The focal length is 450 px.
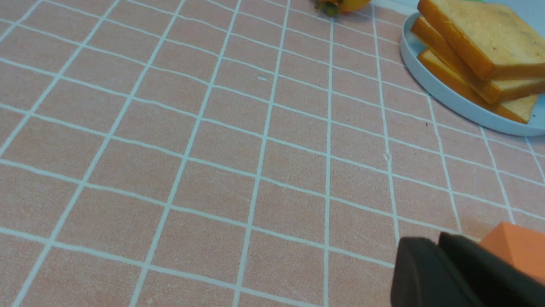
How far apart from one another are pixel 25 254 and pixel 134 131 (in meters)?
0.110

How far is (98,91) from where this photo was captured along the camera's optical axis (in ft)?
1.035

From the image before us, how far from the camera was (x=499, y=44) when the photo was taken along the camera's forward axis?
1.359 ft

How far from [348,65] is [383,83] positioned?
40mm

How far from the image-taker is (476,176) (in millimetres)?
408

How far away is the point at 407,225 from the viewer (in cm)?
33.6

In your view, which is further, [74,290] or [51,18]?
[51,18]

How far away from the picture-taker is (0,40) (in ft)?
1.032

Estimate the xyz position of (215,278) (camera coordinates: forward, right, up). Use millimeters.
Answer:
(245, -31, -69)

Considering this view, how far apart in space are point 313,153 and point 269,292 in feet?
0.444

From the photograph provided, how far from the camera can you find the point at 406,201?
0.355 meters

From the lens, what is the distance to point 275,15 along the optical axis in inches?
18.98

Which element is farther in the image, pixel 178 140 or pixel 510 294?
pixel 178 140

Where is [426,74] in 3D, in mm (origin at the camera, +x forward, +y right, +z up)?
(432, 146, 75)

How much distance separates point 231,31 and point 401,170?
0.206m

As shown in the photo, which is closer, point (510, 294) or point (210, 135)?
point (510, 294)

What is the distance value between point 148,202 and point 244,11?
10.56 inches

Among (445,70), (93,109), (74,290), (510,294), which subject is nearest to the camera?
(510,294)

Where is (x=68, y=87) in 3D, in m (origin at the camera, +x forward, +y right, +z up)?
(0.308, -0.140, 0.046)

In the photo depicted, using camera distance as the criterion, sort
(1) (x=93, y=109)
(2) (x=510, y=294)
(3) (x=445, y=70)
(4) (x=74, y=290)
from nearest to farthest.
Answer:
(2) (x=510, y=294) < (4) (x=74, y=290) < (1) (x=93, y=109) < (3) (x=445, y=70)

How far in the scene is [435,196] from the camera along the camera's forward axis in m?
0.369

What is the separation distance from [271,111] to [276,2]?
182 mm

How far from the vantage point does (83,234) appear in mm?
234
